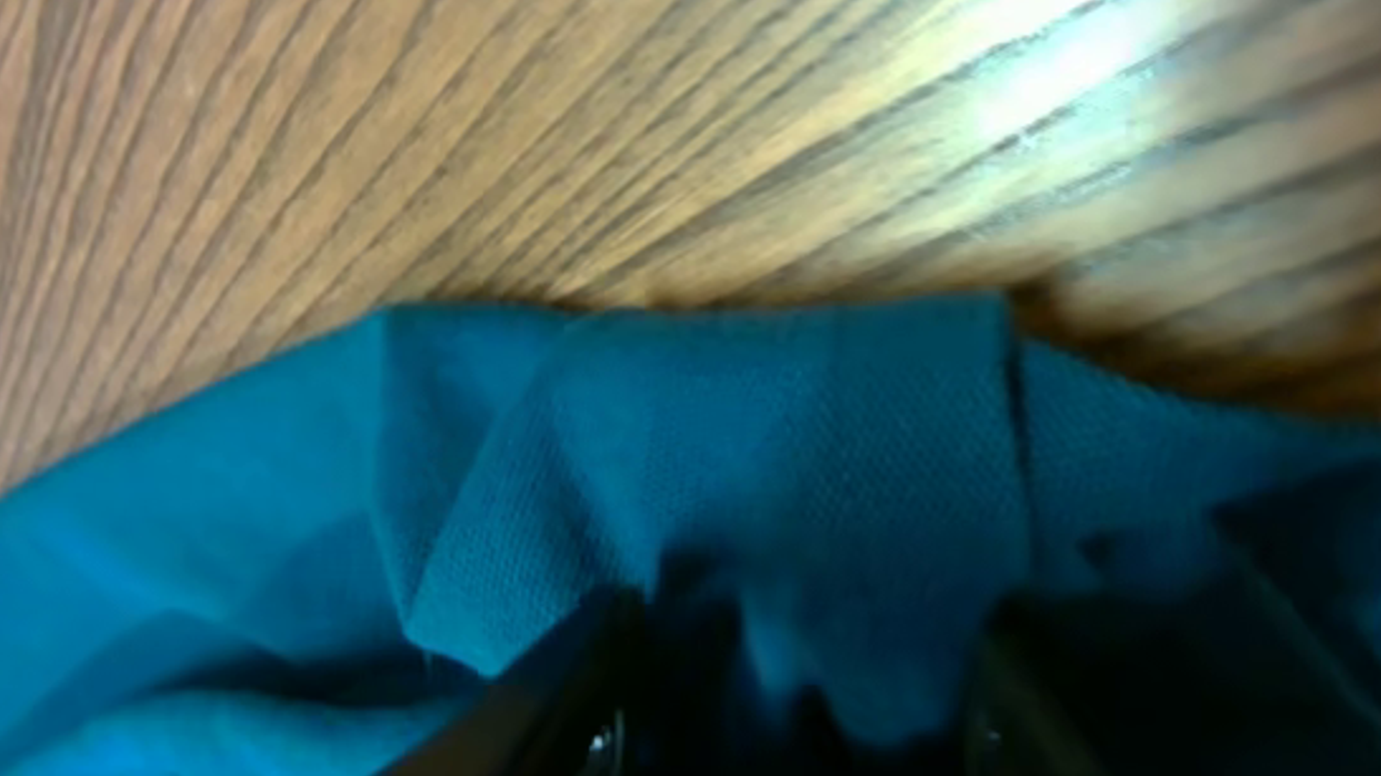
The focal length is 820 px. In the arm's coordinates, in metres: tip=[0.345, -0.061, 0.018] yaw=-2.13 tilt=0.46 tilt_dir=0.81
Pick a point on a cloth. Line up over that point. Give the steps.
Cloth: at (309, 549)
Going straight down, the gripper lands at: (792, 628)
Error right in the image ≈ -0.125 m
Error up in the image ≈ -0.040 m (as if seen from straight overhead; perspective puts the point's pixel above the landing spot)
Image right, in the arm's axes = (cos(yaw), sin(yaw)) = (cos(-2.13), sin(-2.13)) = (-0.531, -0.848)
Image up, in the arm's axes = (-sin(yaw), cos(yaw)) = (0.848, -0.531)
Move = error right * image right + error up * image up = -0.125 * (-0.531, -0.848) + (-0.040) * (0.848, -0.531) = (0.032, 0.127) m
Goal = tip + move = (0.345, -0.061) + (0.032, 0.127) = (0.377, 0.066) m
Distance to move = sqrt(0.032^2 + 0.127^2) = 0.131 m
Lined up already (within 0.02 m)? 0.131 >= 0.02, so no
